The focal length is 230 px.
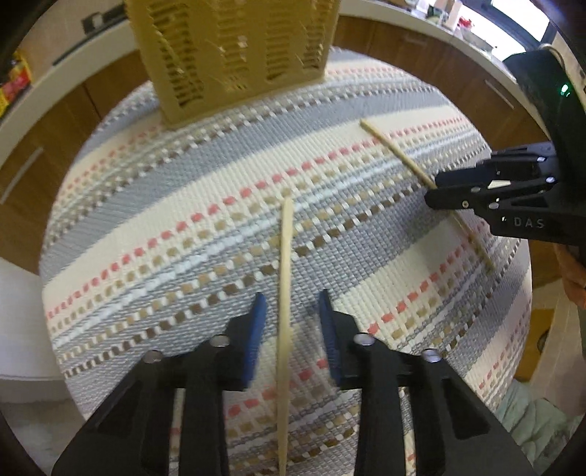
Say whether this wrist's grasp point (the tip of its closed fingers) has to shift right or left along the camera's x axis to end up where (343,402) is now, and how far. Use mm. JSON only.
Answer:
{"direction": "right", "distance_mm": 32}

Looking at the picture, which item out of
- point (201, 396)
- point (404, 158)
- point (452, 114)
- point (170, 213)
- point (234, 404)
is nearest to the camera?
point (201, 396)

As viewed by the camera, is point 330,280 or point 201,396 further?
point 330,280

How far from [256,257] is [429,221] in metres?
0.14

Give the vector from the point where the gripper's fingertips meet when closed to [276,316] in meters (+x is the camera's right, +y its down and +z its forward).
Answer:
(-0.010, 0.010, 0.001)

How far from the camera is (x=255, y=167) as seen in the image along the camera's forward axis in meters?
0.16

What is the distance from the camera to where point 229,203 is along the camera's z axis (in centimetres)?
15.1

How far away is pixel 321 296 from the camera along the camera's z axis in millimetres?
118

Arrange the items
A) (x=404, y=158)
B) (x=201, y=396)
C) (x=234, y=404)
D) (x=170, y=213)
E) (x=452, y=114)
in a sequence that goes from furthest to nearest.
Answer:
(x=452, y=114) → (x=404, y=158) → (x=170, y=213) → (x=234, y=404) → (x=201, y=396)

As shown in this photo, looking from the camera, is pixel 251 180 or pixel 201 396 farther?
pixel 251 180

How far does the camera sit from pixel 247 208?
152 mm

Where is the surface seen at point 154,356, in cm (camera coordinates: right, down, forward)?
(-5.2, 4.3, 6.4)

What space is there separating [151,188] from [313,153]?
0.14 m

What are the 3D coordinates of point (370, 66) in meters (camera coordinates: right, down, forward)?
(0.115, -0.262, 0.246)

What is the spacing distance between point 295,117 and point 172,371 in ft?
0.69

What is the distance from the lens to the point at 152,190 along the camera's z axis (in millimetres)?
150

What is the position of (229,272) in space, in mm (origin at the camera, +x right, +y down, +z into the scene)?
(-40, 19, 136)

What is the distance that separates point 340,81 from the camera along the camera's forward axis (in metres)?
0.22

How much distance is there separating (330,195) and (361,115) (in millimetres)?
111

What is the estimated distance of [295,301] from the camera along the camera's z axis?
0.442ft

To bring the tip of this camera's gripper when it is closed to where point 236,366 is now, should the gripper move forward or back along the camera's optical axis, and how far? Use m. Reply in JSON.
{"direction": "back", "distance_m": 0.061}

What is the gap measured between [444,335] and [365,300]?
78 millimetres

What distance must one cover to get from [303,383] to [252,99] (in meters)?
0.24

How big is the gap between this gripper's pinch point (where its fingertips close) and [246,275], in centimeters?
3.3

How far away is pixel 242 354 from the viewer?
75 mm

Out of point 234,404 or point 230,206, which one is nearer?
point 234,404

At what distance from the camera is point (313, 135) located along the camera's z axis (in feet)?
0.59
